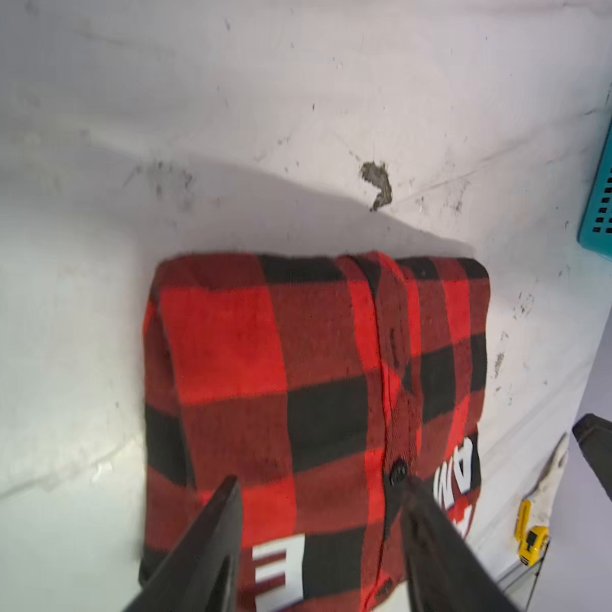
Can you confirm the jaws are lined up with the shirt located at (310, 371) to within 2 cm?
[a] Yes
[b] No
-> a
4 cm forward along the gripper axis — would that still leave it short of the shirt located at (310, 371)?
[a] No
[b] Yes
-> b
